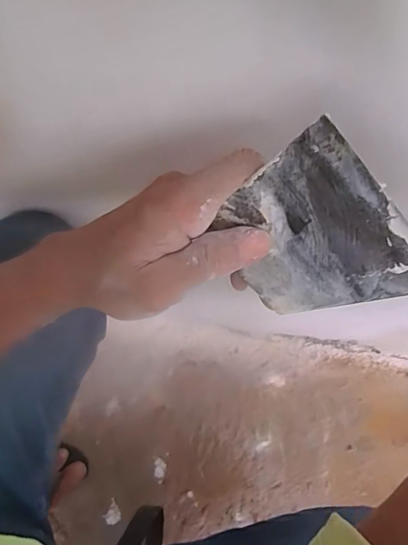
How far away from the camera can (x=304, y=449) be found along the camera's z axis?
709 mm

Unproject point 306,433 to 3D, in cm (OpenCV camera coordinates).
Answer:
(16.8, 26.2, 71.7)

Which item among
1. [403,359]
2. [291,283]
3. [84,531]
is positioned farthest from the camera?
[403,359]

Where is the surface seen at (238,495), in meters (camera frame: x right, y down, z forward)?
(0.053, 0.348, 0.686)

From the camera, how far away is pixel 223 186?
210 mm

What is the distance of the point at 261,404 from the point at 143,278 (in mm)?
556

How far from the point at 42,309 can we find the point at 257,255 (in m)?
0.13

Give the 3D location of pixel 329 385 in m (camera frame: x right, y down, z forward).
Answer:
(0.210, 0.189, 0.740)

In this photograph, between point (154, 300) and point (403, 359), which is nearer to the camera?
point (154, 300)

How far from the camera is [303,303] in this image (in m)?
0.26

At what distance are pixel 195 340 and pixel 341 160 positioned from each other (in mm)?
601

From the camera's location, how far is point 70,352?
0.39 metres

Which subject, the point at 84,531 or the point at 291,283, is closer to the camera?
the point at 291,283

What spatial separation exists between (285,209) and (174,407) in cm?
57.7

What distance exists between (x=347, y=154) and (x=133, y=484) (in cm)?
65.9

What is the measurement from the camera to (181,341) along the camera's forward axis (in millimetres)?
758

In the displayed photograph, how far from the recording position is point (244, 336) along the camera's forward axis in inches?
29.56

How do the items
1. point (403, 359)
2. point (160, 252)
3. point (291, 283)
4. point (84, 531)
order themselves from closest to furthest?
point (160, 252)
point (291, 283)
point (84, 531)
point (403, 359)

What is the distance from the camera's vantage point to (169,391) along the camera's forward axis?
2.395ft

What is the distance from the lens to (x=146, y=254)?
0.724ft

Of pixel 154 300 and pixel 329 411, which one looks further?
pixel 329 411

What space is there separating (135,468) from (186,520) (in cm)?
11.1

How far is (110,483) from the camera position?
2.279 ft
